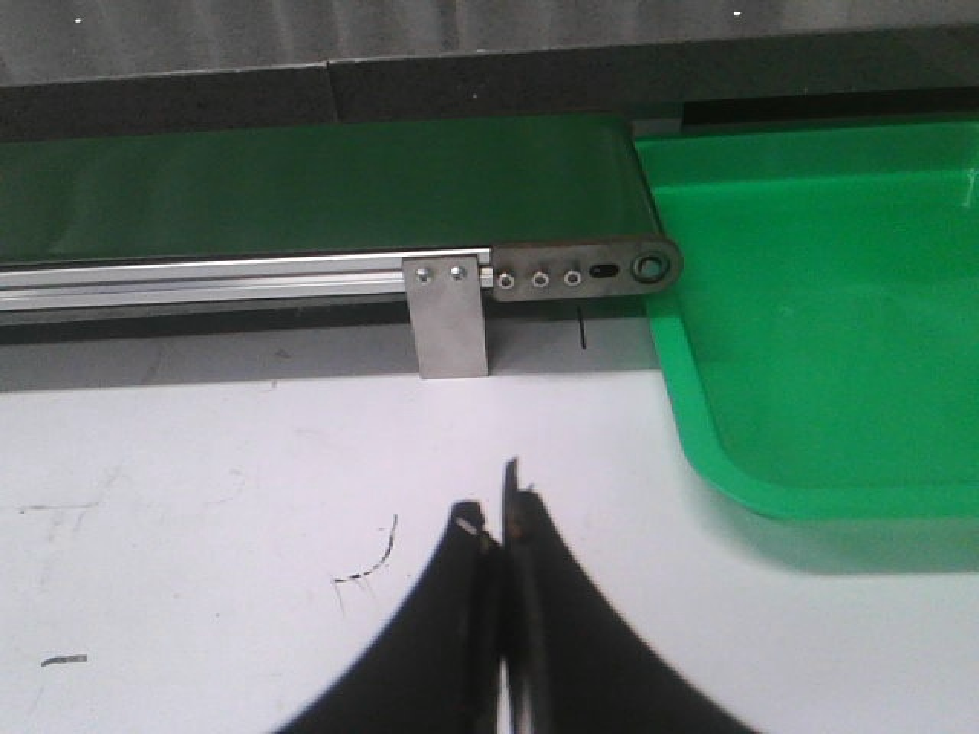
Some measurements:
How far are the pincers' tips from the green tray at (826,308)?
about 32.6 centimetres
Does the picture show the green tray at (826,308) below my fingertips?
no
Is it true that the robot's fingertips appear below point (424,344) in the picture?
yes
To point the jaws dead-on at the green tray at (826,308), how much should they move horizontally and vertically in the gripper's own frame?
17.0 centimetres right / 4.6 centimetres down
